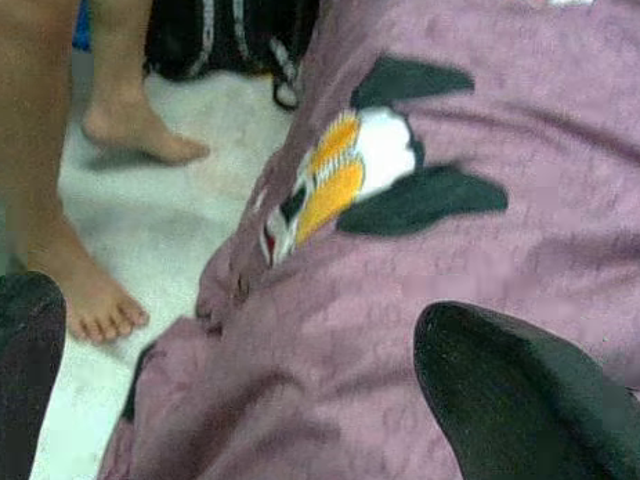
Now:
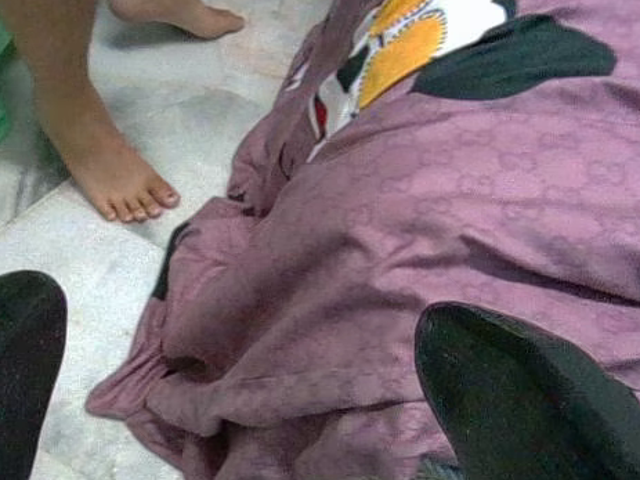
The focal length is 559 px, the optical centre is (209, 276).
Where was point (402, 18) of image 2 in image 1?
[331, 162]
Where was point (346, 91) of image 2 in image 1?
[287, 225]
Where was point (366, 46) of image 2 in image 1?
[304, 185]
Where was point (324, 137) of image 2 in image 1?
[271, 266]
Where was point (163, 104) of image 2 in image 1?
[133, 226]
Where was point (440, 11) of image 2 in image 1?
[360, 158]
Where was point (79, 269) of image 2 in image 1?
hidden
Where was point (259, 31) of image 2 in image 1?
[224, 157]
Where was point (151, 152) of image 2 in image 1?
[122, 273]
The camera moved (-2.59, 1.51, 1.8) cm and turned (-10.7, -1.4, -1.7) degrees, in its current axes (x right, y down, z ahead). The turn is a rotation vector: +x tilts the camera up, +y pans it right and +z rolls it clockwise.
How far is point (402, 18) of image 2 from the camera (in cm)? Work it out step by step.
Same point in image 1: (331, 162)
Lens distortion: small
Corrected for the turn = (331, 162) rotated by (10.7, 1.4, 1.7) degrees = (358, 51)
Disparity in x = 358 - 402 = -44 px
Pixels from centre = 358 - 209 = 149 px
Depth = (focal length * move right - pixels from centre * move ahead) / disparity = (559 * (-2.59) - 149 * 1.8) / (-44) = (-1447.81 - 268.2) / (-44) = -1716.01 / (-44) = 39.0 cm
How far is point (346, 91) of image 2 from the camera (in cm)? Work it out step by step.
Same point in image 1: (287, 225)
Lens distortion: small
Corrected for the turn = (287, 225) rotated by (10.7, 1.4, 1.7) degrees = (307, 119)
Disparity in x = 307 - 346 = -39 px
Pixels from centre = 307 - 209 = 98 px
Depth = (focal length * move right - pixels from centre * move ahead) / disparity = (559 * (-2.59) - 98 * 1.8) / (-39) = (-1447.81 - 176.4) / (-39) = -1624.21 / (-39) = 41.6 cm
